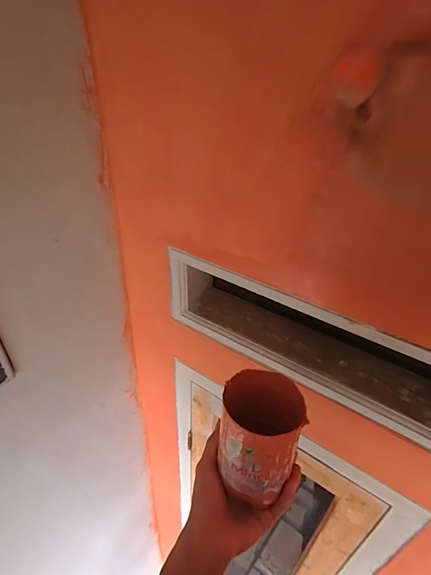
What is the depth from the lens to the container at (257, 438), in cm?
39.4
